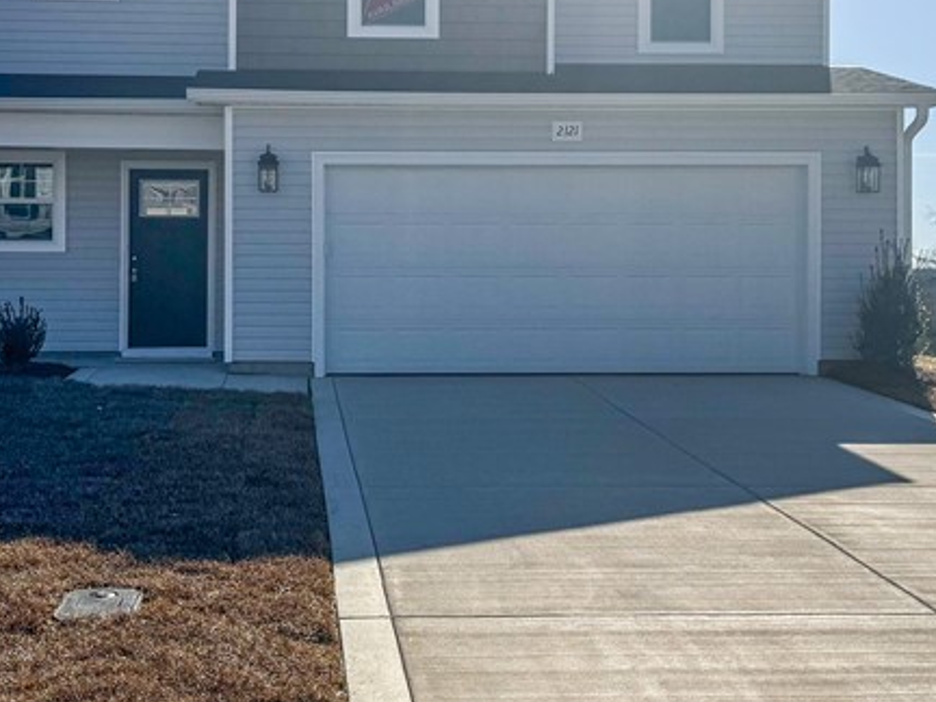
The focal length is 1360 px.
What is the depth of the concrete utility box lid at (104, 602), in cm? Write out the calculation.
Edge pixels: (55, 607), (143, 602)
Physical span ≈ 37.5 cm
Span in pixels = √((143 − 55)² + (607 − 602)²) = 88 px
Distance = focal length × physical span ÷ span in pixels = 1360 × 37.5 ÷ 88 = 579.5 cm
